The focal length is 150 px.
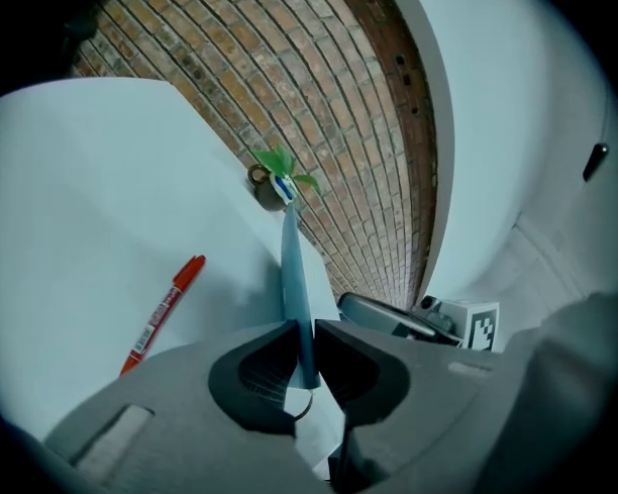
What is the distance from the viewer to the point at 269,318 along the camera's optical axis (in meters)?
0.21

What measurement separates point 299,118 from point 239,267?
0.48 metres

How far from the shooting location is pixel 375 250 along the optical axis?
36.34 inches

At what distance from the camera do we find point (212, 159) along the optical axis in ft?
0.81

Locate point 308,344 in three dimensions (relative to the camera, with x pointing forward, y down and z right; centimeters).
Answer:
(9.9, 7.1, 0.0)

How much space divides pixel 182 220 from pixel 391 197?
2.554 ft

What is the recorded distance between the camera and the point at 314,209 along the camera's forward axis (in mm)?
647

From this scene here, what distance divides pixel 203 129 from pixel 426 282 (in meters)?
1.86

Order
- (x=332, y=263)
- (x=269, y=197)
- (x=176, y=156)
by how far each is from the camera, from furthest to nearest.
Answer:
(x=332, y=263) > (x=269, y=197) > (x=176, y=156)

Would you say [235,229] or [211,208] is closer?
[211,208]

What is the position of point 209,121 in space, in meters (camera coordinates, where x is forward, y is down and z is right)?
(0.338, -0.387, -0.306)

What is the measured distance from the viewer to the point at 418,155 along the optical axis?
1.714 feet

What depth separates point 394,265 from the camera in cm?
110.8

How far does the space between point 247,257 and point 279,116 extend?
17.45 inches

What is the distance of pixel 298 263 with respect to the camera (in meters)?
0.14

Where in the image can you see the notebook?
(292,274)

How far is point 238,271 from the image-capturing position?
7.89 inches

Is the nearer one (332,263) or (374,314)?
(374,314)
